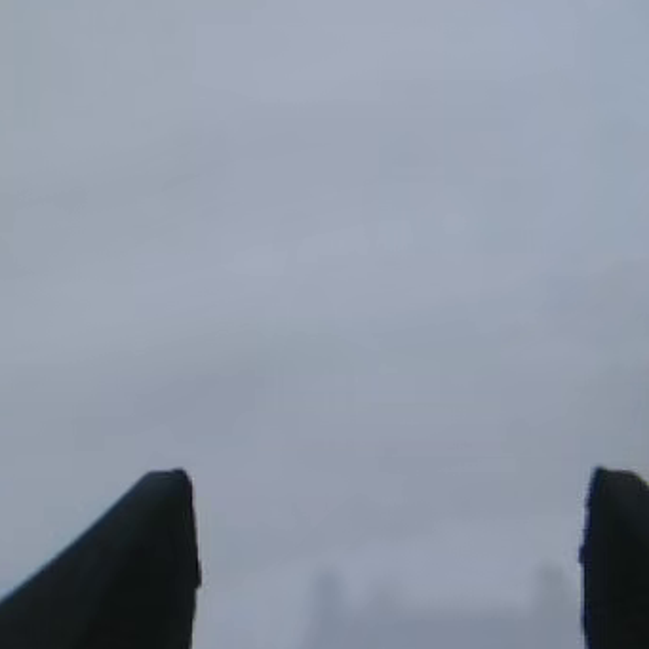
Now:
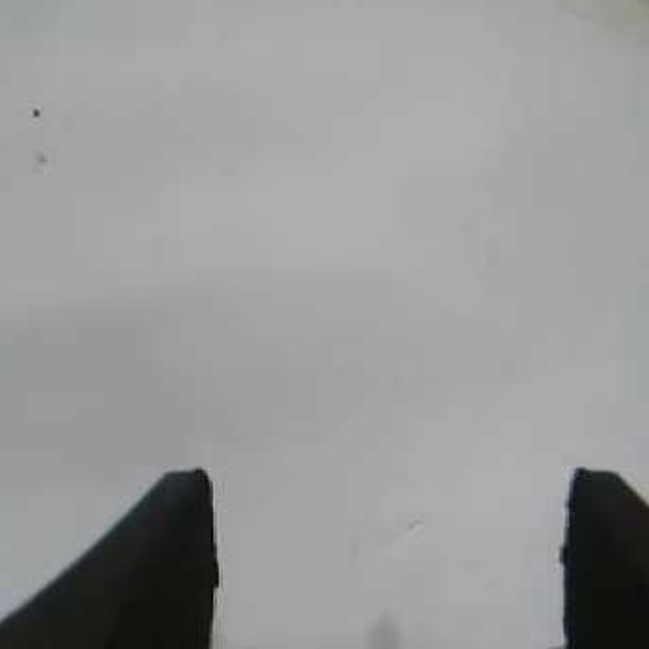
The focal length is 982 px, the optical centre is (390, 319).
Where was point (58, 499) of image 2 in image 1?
out of view
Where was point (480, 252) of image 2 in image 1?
out of view
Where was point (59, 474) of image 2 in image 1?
out of view
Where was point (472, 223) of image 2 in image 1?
out of view
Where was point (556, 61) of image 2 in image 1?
out of view
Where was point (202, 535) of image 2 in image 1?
on the gripper
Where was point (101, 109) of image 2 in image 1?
out of view
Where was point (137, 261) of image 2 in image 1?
out of view
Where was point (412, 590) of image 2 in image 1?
out of view
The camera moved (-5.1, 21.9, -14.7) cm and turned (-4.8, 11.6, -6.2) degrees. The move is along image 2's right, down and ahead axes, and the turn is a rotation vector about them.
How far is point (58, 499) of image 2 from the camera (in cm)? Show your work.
Same point in image 1: out of view, so can't triangulate
Depth by eye ~ 31.4 cm
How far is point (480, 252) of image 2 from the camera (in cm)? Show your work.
Same point in image 1: out of view, so can't triangulate
Depth by eye ~ 34.5 cm
